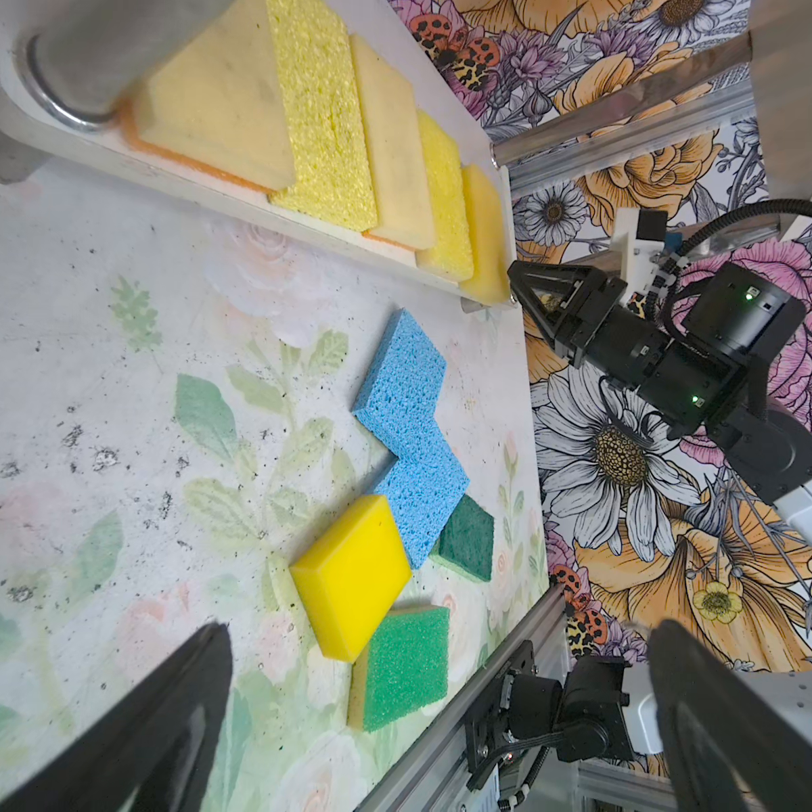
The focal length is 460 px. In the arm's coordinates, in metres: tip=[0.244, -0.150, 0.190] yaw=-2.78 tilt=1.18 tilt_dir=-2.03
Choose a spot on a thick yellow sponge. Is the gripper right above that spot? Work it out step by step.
Thick yellow sponge: at (352, 573)
Spot straight below the gripper: (39, 577)
Gap right in the image ~ 0.164 m
Gap up in the image ~ -0.017 m
Image right, in the arm's axes = (cos(yaw), sin(yaw)) = (cos(-2.78), sin(-2.78)) = (-0.935, -0.354)
Image up, in the arm's axes = (-sin(yaw), cos(yaw)) = (0.354, -0.935)
Move = gap right * image right + gap up * image up = 0.164 * (-0.935, -0.354) + (-0.017) * (0.354, -0.935) = (-0.159, -0.042) m
New position = tip + move = (0.244, -0.150) + (-0.159, -0.042) = (0.085, -0.192) m
Length of the move = sqrt((-0.159)**2 + (-0.042)**2) = 0.164 m
Lined up (within 0.02 m)? 0.164 >= 0.02, so no
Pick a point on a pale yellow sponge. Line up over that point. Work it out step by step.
Pale yellow sponge: at (330, 193)
Spot straight below the gripper: (39, 577)
Gap right in the image ~ 0.075 m
Gap up in the image ~ 0.183 m
Image right, in the arm's axes = (cos(yaw), sin(yaw)) = (cos(-2.78), sin(-2.78)) = (-0.935, -0.354)
Image up, in the arm's axes = (-sin(yaw), cos(yaw)) = (0.354, -0.935)
Move = gap right * image right + gap up * image up = 0.075 * (-0.935, -0.354) + 0.183 * (0.354, -0.935) = (-0.005, -0.198) m
New position = tip + move = (0.244, -0.150) + (-0.005, -0.198) = (0.239, -0.348) m
Length of the move = sqrt((-0.005)**2 + (-0.198)**2) = 0.198 m
Lined up to begin with (within 0.02 m)? 0.198 >= 0.02, so no
